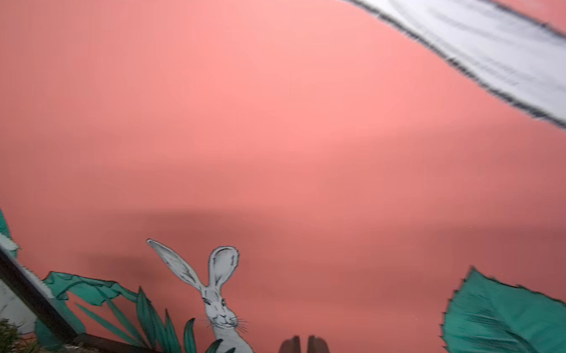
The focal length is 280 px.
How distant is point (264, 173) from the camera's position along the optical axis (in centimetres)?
32.8

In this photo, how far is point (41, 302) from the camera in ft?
2.330

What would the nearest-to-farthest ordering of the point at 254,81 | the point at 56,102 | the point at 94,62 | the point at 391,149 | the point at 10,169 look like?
1. the point at 391,149
2. the point at 254,81
3. the point at 94,62
4. the point at 56,102
5. the point at 10,169

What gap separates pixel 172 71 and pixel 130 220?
25.4 centimetres

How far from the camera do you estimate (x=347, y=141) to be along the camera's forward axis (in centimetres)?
27.4

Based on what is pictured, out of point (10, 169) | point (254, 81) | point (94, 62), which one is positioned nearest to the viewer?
point (254, 81)

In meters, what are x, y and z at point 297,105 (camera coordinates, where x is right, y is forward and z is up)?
(0.016, 0.277, 0.063)

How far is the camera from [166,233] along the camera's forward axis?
1.449 feet

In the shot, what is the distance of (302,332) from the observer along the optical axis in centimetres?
43.5

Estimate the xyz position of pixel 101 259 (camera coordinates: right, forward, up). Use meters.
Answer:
(-0.338, 0.542, -0.147)

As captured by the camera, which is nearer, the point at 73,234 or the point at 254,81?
the point at 254,81

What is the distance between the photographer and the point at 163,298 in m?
0.530

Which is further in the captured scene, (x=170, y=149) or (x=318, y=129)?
(x=170, y=149)

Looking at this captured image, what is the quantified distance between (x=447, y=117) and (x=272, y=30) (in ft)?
0.545

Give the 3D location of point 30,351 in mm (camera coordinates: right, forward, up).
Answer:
(-324, 370, -212)

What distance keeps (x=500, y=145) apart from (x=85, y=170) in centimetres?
52.0

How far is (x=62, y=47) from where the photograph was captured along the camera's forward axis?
0.350 metres

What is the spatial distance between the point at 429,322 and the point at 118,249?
1.655 ft

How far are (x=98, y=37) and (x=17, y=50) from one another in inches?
5.30

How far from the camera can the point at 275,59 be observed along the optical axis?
0.875ft

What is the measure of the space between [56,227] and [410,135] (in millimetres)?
620

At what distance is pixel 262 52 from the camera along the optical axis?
269mm
